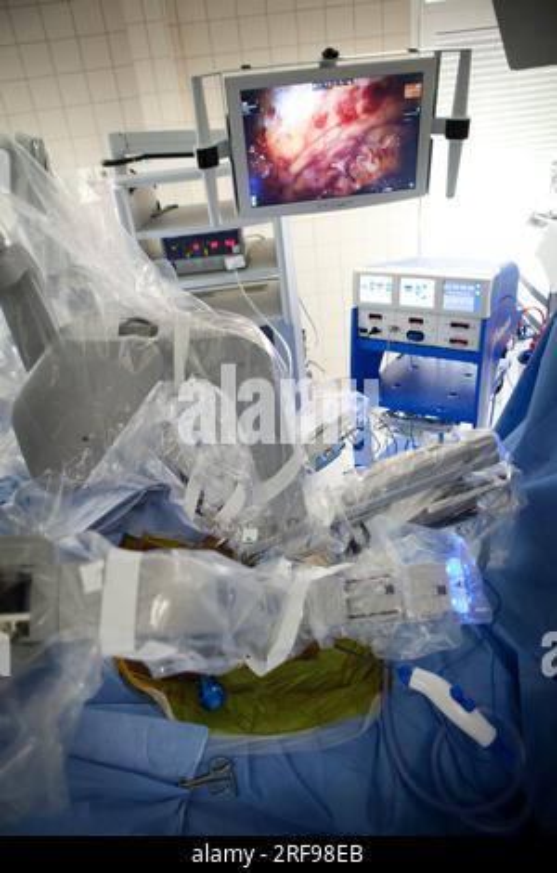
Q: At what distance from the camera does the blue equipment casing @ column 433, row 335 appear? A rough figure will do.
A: 74 in
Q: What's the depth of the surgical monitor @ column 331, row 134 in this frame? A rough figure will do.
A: 59 in
